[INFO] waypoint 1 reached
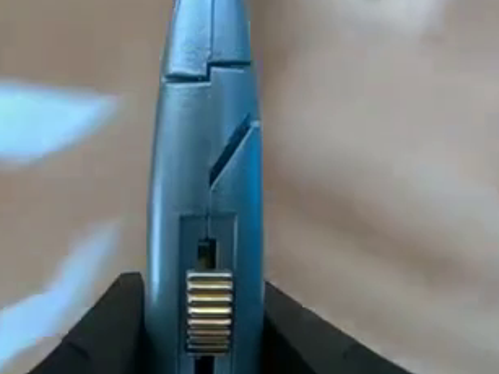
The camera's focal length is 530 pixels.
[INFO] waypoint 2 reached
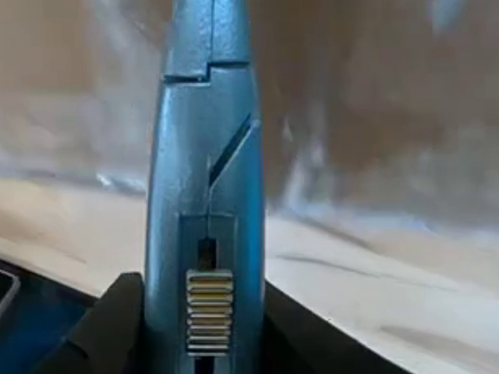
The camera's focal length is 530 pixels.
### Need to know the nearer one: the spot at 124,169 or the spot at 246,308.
spot at 246,308

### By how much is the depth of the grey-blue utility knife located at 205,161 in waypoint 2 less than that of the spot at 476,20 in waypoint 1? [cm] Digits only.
15.2

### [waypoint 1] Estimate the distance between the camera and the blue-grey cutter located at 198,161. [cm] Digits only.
7.9

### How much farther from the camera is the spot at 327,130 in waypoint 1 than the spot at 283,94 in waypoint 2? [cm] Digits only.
3.2

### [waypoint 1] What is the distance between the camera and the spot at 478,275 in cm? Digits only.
23.3

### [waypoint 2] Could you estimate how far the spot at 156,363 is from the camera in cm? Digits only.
7.9

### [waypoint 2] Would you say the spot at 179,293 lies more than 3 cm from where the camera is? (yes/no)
Yes.

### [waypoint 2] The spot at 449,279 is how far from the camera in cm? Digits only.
24.5

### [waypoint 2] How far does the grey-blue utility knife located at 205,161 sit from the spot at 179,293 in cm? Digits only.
2.0

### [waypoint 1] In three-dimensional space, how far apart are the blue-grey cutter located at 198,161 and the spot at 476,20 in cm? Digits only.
18.9

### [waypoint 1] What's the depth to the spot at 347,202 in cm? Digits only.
24.1

